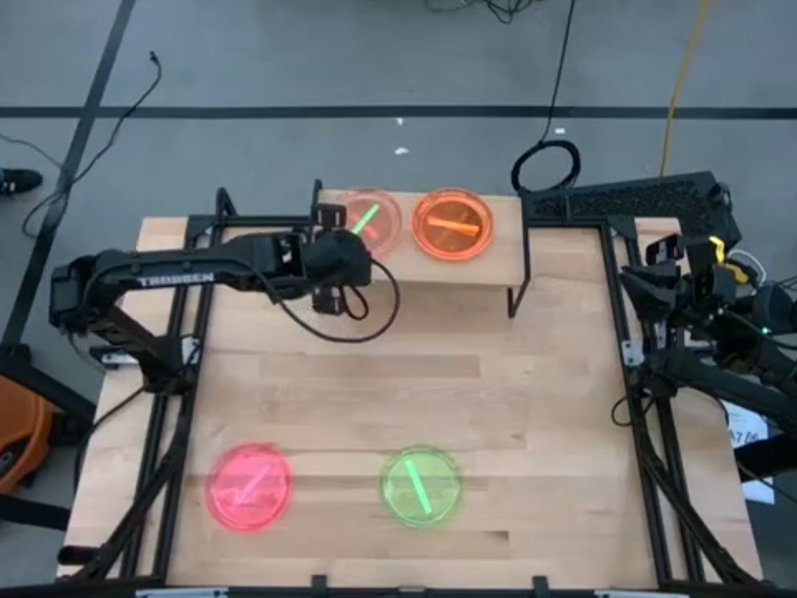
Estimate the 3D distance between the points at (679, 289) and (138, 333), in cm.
81.0
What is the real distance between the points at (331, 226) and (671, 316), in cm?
50.4
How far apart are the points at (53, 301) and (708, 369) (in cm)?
101.0
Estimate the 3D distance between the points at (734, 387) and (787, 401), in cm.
8.3
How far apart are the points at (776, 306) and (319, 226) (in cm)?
63.9
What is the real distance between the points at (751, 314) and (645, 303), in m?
0.131
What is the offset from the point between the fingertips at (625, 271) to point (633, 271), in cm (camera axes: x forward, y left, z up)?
0.4, -1.3, 0.0
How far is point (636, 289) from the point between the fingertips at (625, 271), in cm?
2.9
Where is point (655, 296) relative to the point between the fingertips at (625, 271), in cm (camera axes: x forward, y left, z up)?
-0.4, -3.8, -3.3
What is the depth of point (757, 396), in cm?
88.5
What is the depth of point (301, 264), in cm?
72.1
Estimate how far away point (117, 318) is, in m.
0.774
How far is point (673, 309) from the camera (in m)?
0.688
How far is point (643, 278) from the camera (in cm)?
72.2
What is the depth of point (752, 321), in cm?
69.2
